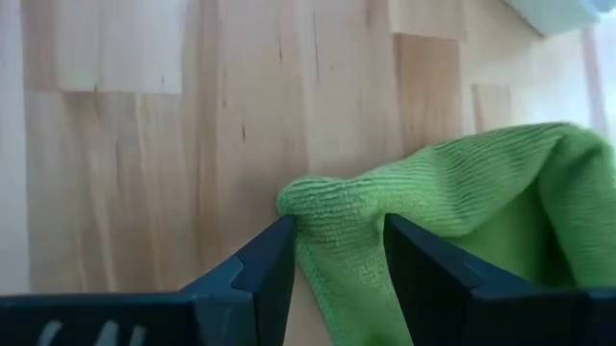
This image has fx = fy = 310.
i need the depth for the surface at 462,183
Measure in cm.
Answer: 12.7 centimetres
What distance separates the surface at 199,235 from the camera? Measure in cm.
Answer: 10.5 centimetres
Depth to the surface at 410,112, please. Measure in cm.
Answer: 13.8 centimetres
